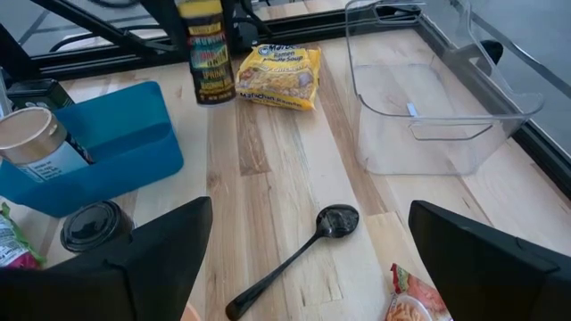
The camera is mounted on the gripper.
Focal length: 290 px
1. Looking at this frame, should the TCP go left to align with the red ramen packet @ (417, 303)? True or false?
False.
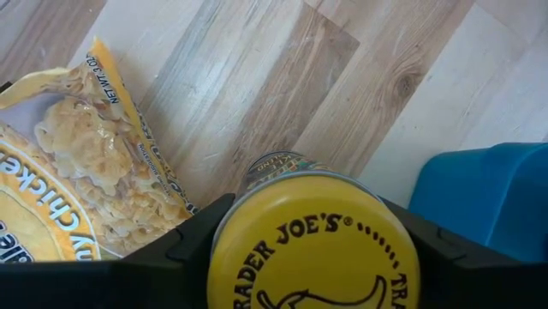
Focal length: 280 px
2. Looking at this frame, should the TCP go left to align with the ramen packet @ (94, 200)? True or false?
True.
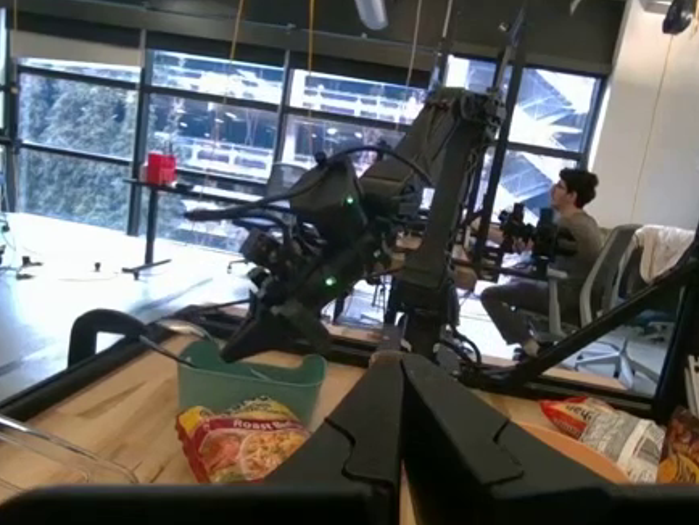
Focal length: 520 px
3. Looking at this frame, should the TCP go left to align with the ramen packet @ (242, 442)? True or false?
True.
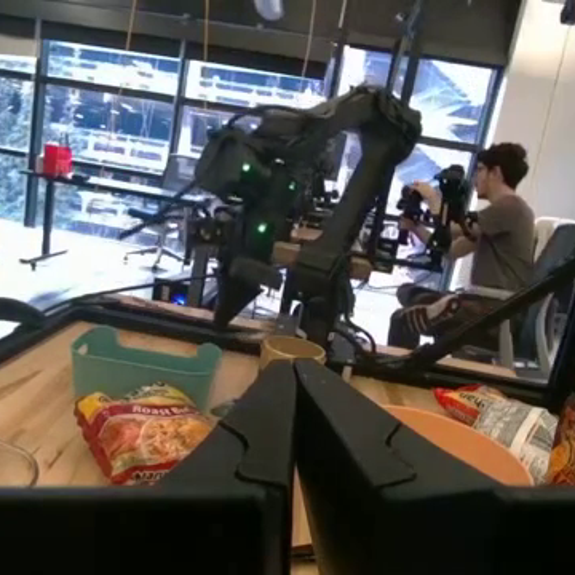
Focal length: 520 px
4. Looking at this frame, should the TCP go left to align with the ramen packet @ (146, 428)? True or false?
True.
